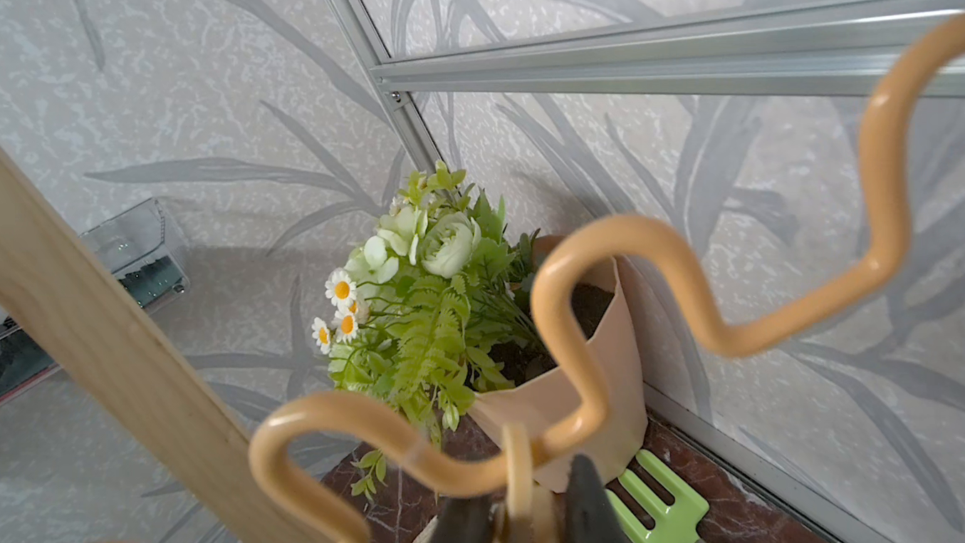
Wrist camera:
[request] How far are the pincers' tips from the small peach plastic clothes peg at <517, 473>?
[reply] 1.8 centimetres.
